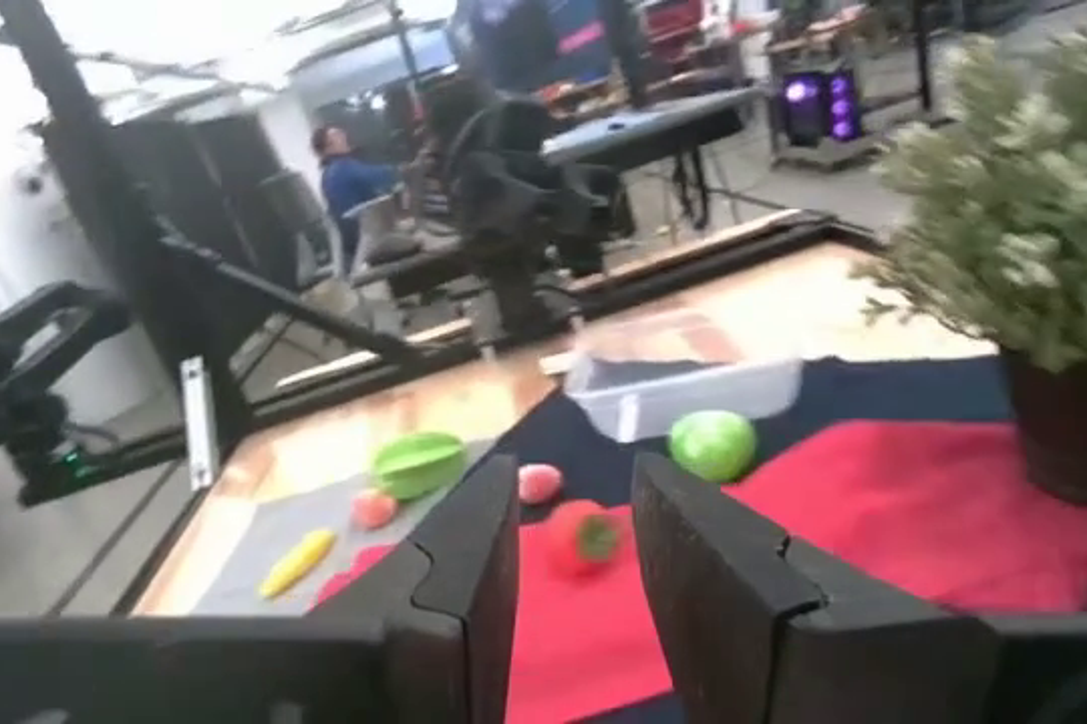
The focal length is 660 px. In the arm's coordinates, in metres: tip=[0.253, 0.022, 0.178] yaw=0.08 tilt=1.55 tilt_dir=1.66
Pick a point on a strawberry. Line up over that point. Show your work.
Strawberry: pixel (584, 533)
Where the gripper would land: below the picture
Error right in the picture ≈ -0.016 m
Error up in the picture ≈ 0.203 m
Picture right, in the arm's axes = (cos(yaw), sin(yaw)) = (cos(0.08), sin(0.08)) = (0.997, 0.080)
Picture up, in the arm's axes = (-sin(yaw), cos(yaw)) = (-0.080, 0.997)
Move = error right · picture right + error up · picture up = -0.016 · (0.997, 0.080) + 0.203 · (-0.080, 0.997) = (-0.032, 0.201) m
Target = tip + move = (0.253, 0.022) + (-0.032, 0.201) = (0.221, 0.223) m
Distance to move = √((-0.032)² + 0.201²) = 0.204 m
Lined up before the move (within 0.02 m)? 0.204 ≥ 0.02, so no
